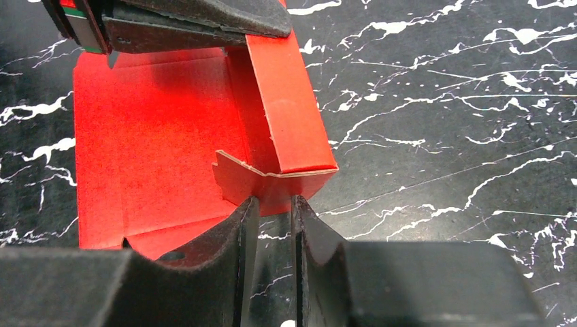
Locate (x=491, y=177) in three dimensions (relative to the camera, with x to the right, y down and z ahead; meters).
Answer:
(0.136, 0.007, 0.197)

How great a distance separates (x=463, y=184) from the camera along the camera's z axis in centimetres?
19.5

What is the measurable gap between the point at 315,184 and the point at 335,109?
0.094 meters

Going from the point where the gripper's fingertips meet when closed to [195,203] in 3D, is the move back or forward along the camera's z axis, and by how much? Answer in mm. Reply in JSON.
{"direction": "forward", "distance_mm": 35}

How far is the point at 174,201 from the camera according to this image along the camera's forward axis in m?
0.184

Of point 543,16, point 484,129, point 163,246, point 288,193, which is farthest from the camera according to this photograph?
point 543,16

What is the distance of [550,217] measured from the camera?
189mm

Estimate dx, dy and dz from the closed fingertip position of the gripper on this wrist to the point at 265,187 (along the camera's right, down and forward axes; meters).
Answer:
(-0.002, -0.009, -0.019)

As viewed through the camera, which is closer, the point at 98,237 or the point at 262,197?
the point at 262,197

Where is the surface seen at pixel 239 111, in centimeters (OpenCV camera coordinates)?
(-3.5, -3.8, 20.4)

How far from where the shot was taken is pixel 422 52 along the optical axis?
228 mm

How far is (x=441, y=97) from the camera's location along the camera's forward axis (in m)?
0.216

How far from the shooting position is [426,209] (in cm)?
18.9

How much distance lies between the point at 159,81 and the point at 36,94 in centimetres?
9.0

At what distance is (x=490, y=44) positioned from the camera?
0.232m

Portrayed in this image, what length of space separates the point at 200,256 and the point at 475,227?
0.182 metres

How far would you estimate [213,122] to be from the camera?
20.2 centimetres

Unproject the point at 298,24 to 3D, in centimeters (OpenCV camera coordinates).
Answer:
(0.7, -11.3, 23.4)

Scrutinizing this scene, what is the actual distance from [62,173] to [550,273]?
0.315 meters

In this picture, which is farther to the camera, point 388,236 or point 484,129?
point 484,129

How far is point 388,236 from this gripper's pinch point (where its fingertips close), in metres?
0.082

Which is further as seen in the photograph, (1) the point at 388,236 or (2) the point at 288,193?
(1) the point at 388,236

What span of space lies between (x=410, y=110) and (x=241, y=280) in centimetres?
17.1

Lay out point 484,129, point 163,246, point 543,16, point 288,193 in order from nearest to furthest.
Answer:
point 288,193
point 163,246
point 484,129
point 543,16

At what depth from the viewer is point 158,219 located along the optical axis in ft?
0.593

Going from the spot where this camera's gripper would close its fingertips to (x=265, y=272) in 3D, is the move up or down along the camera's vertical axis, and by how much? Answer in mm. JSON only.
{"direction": "down", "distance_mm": 45}

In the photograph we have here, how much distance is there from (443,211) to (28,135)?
0.929ft
